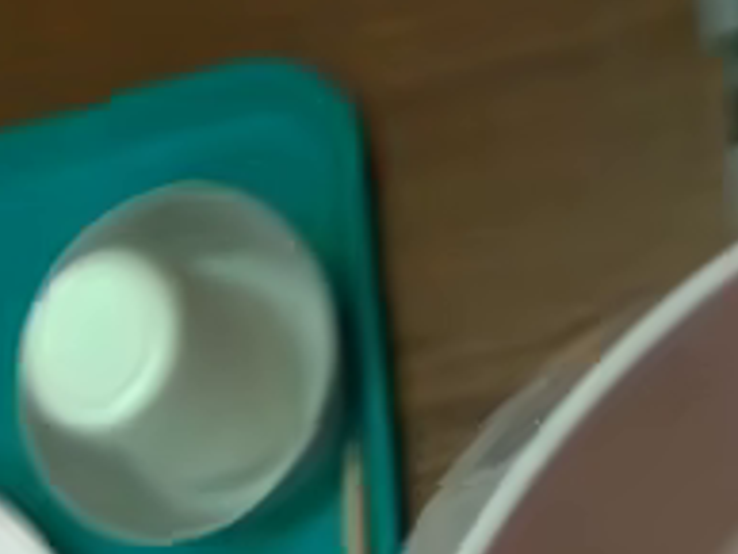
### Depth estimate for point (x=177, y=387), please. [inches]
~14.3 in

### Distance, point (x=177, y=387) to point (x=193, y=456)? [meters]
~0.030 m

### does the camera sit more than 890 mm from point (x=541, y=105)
no

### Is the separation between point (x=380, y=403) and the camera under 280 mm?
no

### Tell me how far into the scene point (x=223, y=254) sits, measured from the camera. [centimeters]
~40.0 cm

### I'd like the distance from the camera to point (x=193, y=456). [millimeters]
~382 mm

